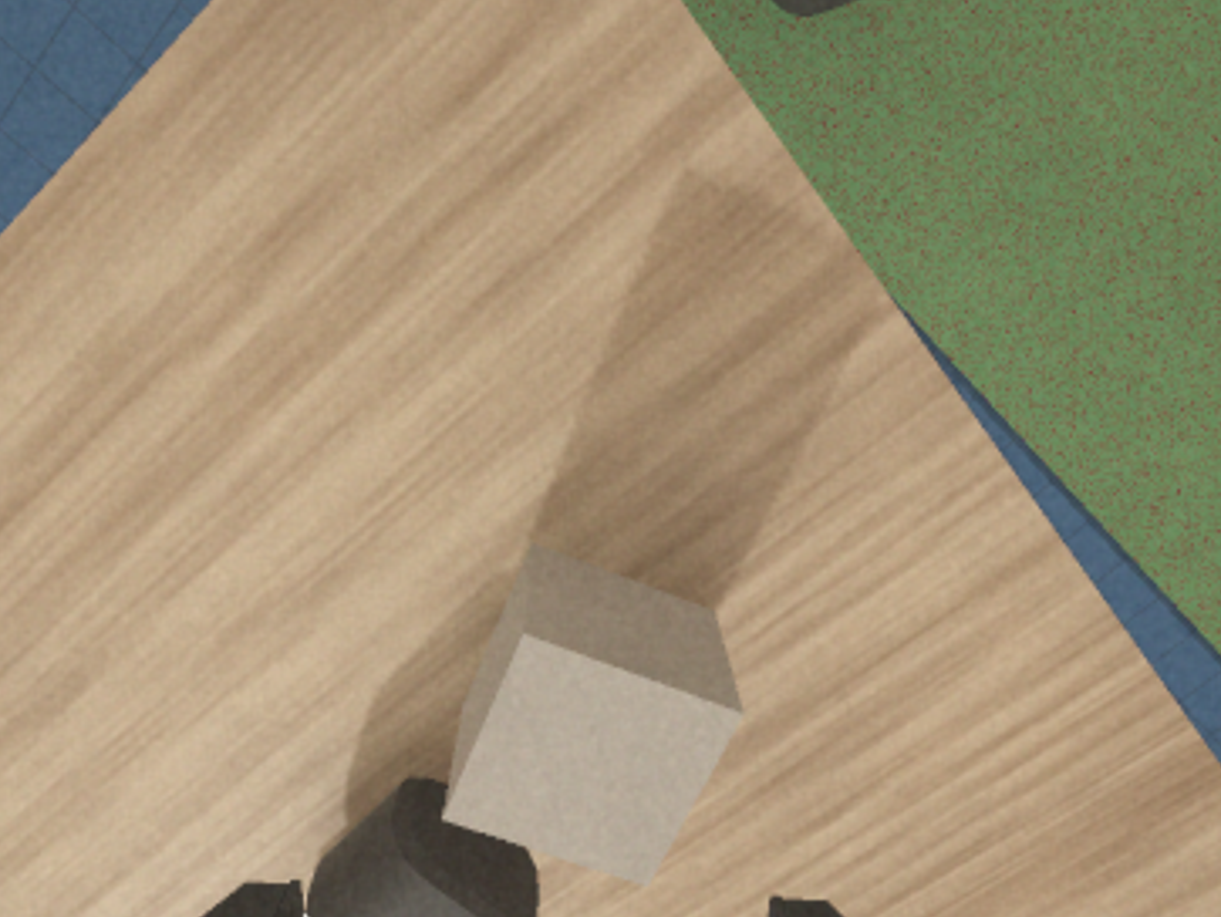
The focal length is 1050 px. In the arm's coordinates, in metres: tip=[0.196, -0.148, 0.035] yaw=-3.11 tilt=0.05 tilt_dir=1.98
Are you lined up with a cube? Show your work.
Cube: at (591, 719)
Where the gripper would land: (544, 713)
Gap right in the picture ≈ 0.009 m
Gap up in the picture ≈ -0.001 m
Picture right, in the arm's axes = (cos(yaw), sin(yaw)) = (cos(-3.11), sin(-3.11)) = (-1.000, -0.032)
Picture up, in the arm's axes = (-sin(yaw), cos(yaw)) = (0.032, -1.000)
Move = gap right × picture right + gap up × picture up = 0.009 × (-1.000, -0.032) + (-0.001) × (0.032, -1.000) = (-0.009, 0.001) m
Goal = tip + move = (0.196, -0.148) + (-0.009, 0.001) = (0.187, -0.147) m
Distance to move = √((-0.009)² + 0.001²) = 0.009 m
Lined up (within 0.02 m)? 0.009 < 0.02, so yes
